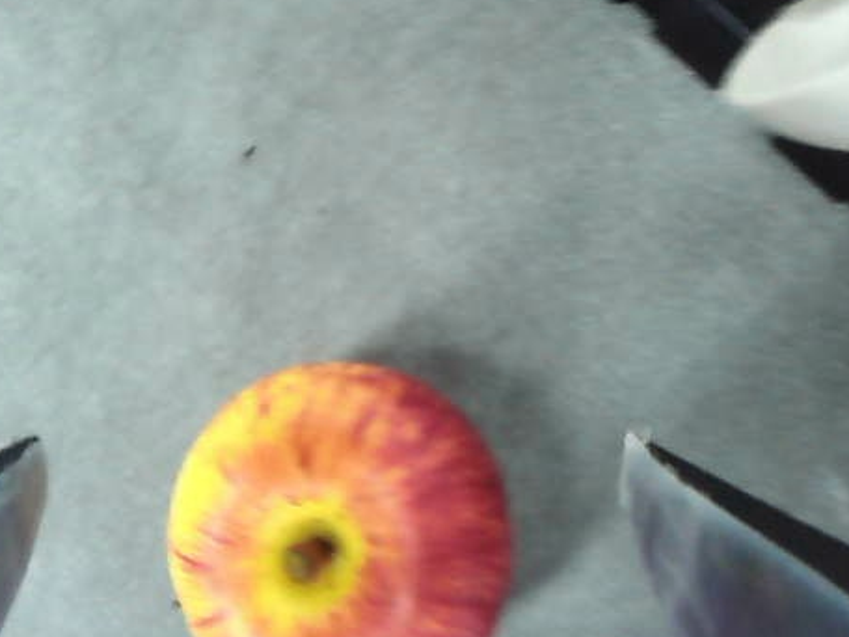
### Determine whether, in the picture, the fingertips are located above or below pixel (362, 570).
above

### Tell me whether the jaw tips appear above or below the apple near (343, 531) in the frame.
above

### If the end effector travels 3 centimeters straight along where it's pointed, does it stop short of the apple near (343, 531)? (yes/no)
no

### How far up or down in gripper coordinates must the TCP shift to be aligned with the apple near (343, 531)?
down: 2.4 centimeters

